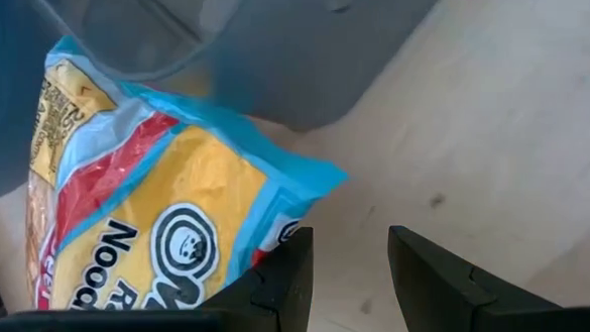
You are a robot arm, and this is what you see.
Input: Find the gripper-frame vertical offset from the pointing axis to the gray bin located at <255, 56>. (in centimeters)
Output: up 5.8 centimeters
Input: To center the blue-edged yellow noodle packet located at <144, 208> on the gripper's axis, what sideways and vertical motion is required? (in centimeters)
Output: left 5.6 centimeters; up 1.9 centimeters
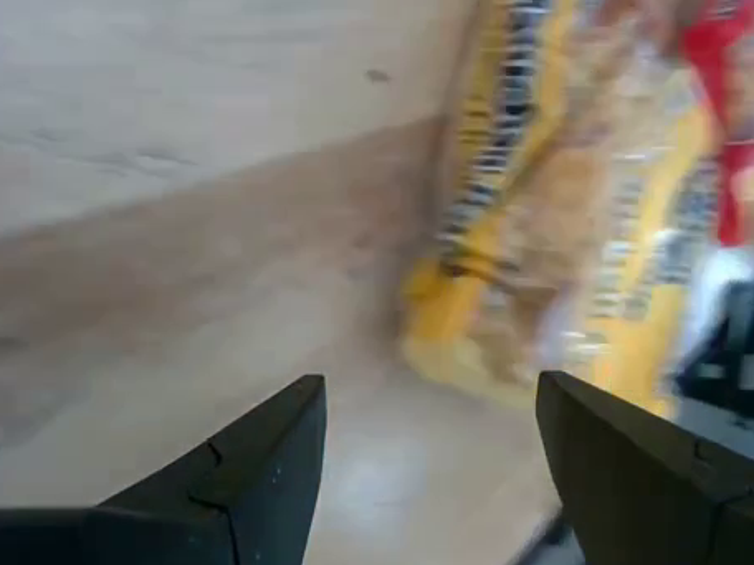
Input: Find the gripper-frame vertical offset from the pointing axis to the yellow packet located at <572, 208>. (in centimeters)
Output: up 2.9 centimeters
